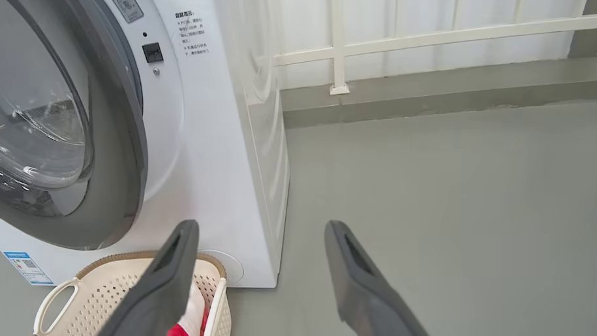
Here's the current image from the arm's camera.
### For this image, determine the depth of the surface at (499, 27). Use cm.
Around 129.9 cm.

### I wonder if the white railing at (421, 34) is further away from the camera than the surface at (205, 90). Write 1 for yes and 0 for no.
1

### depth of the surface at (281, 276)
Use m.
Close to 0.667 m.

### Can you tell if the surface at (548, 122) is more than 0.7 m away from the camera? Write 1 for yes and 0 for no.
1

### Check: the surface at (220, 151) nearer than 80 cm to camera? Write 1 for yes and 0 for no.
1

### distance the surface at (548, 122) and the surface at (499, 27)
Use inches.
Just about 15.9 in.

